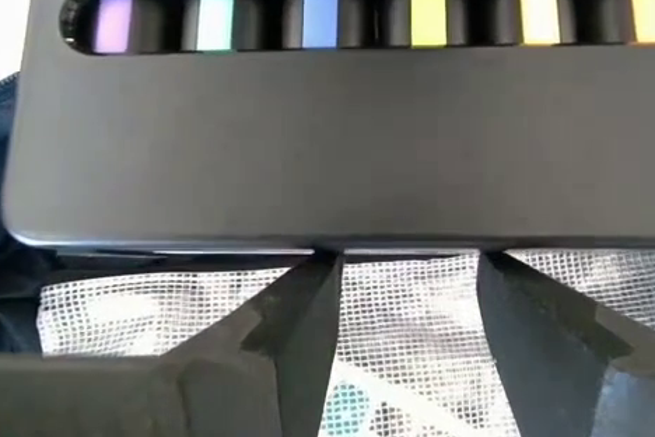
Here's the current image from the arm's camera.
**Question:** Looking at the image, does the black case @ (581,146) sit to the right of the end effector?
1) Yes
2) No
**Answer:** 1

